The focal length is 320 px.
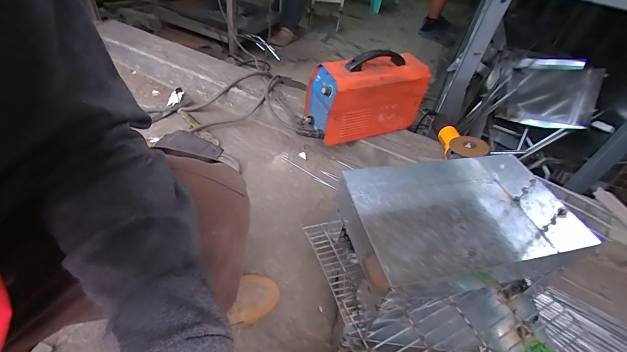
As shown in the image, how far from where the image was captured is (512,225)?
626 mm

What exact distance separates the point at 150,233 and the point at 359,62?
764 millimetres

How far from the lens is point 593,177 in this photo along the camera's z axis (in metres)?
1.17

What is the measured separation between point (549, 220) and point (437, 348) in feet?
0.98

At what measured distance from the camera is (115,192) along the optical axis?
0.746 feet

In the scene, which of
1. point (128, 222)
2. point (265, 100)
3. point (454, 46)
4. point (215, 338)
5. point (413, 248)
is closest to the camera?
point (215, 338)

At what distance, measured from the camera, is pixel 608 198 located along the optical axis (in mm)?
946

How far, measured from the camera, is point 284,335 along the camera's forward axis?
676mm

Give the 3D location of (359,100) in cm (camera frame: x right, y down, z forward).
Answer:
(12.5, -20.3, 86.2)

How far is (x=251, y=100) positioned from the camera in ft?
3.61

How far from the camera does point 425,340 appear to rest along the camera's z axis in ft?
1.74

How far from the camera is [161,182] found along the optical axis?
10.83 inches

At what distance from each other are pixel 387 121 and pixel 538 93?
1.16 m

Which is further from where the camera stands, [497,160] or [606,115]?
[606,115]

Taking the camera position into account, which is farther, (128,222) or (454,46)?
(454,46)

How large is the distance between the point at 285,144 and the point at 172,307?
93.1 cm

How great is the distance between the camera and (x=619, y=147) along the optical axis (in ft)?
3.57

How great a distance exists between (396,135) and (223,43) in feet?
4.53

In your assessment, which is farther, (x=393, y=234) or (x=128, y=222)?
(x=393, y=234)

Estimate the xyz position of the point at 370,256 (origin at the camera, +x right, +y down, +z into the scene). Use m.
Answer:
(0.082, 0.115, 0.462)

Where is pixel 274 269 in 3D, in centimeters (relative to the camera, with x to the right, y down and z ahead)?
(-9.4, 22.4, 77.2)

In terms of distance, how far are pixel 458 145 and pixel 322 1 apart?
1873mm

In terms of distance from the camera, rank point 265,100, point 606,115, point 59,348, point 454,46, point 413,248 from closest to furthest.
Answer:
point 413,248 < point 59,348 < point 265,100 < point 606,115 < point 454,46
